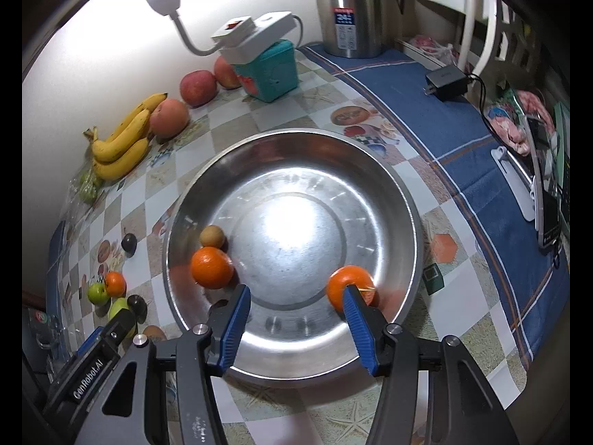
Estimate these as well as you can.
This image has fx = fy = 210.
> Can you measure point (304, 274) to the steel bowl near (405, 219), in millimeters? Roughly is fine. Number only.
99
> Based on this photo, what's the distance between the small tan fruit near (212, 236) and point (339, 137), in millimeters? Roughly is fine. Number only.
154
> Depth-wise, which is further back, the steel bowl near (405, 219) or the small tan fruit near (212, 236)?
small tan fruit
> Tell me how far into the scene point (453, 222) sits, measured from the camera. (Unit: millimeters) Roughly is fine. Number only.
167
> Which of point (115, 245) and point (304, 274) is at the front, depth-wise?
point (304, 274)
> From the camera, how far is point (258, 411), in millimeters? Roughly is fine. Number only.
145
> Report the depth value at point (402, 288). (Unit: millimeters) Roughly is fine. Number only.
139
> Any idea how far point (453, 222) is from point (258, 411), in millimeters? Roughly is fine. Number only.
266
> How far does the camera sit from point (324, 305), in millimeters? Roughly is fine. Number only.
171
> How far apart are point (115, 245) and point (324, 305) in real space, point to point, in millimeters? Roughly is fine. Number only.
329
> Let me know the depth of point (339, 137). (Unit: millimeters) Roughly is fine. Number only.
184
